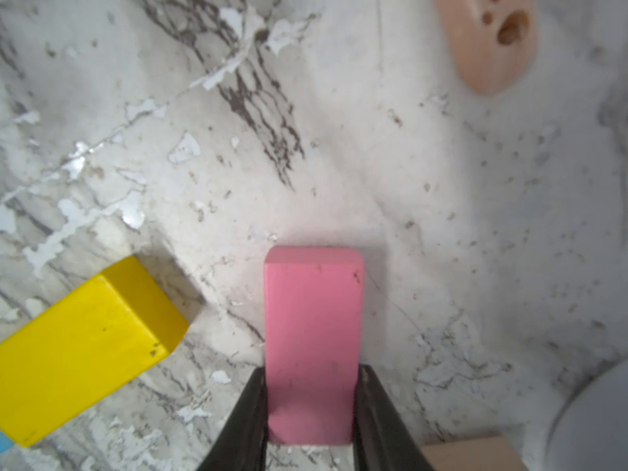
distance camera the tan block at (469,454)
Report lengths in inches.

4.2 inches

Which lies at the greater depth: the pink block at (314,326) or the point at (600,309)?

The point at (600,309)

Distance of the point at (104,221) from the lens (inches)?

3.2 inches

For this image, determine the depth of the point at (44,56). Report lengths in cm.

6.9 centimetres

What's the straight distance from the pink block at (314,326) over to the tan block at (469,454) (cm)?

8.8 centimetres

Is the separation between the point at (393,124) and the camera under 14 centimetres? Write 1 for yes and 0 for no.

1

